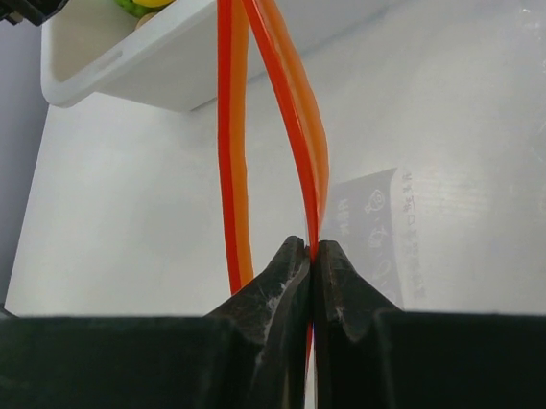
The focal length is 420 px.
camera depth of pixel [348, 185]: 36.1 centimetres.
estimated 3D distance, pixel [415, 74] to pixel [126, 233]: 40.3 centimetres.
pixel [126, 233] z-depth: 55.4 centimetres.
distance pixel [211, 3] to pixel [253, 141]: 17.2 centimetres.
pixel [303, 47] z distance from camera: 39.0 centimetres.
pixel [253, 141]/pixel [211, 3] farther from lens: Pixel [253, 141].
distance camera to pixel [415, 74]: 33.4 centimetres.
